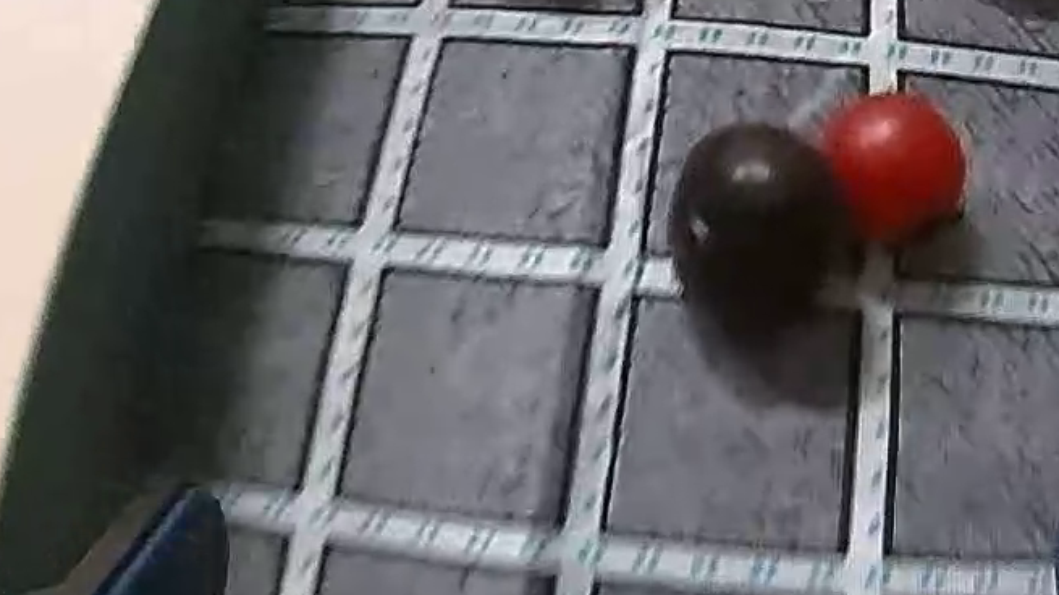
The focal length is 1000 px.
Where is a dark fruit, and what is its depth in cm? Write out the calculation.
Position in the image: (755, 206)
Opposite edges: (711, 311), (798, 136)
Apparent size = sqrt((798 - 711)**2 + (311 - 136)**2) = 195 px
Physical size ~ 2.6 cm
Distance from the camera = focal length * physical size / apparent size = 1000 * 2.6 / 195 = 13.3 cm
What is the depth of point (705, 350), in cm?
14.1
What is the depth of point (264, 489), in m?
0.131
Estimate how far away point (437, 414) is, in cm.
13.7
